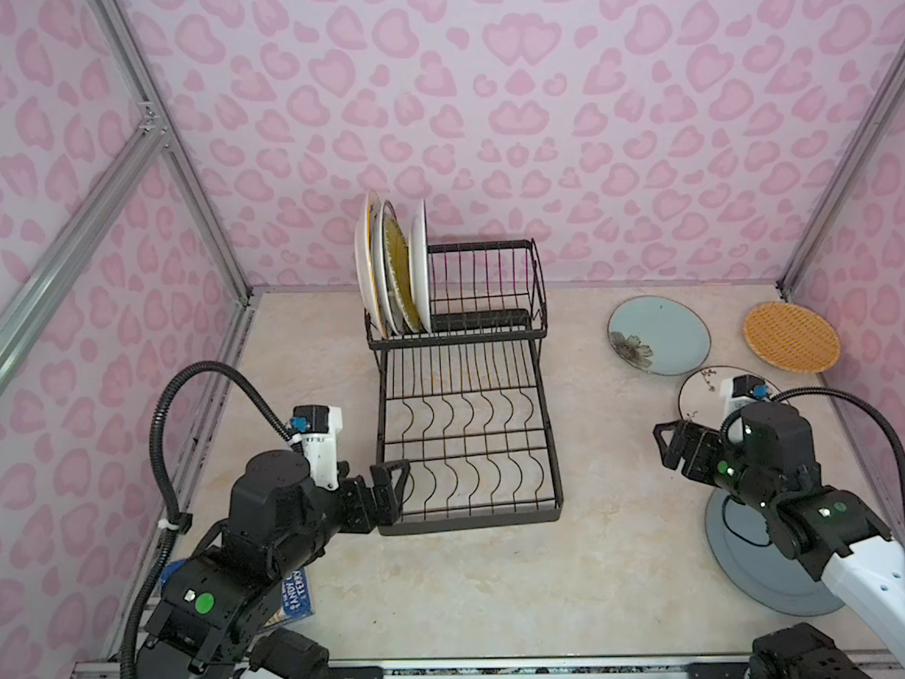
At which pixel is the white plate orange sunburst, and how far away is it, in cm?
(382, 286), 76.0 cm
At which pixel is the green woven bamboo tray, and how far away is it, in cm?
(397, 255), 77.7 cm
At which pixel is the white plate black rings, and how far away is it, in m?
(418, 252), 0.783 m
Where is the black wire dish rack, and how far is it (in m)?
(463, 411), 1.023 m
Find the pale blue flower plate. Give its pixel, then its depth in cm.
(659, 332), 113.6 cm
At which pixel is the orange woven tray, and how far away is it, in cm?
(794, 338), 112.7 cm
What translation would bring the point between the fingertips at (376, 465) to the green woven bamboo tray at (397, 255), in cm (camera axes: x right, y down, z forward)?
1.7, -27.1, 6.0
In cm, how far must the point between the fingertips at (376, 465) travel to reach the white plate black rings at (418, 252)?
28.6
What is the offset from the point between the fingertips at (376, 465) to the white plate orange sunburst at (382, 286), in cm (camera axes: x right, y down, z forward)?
0.0, -22.7, 4.2
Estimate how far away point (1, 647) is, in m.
0.667
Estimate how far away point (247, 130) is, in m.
0.983
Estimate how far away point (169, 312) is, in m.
1.018
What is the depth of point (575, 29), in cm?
87.9
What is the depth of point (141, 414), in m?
0.929
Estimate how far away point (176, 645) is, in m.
0.457
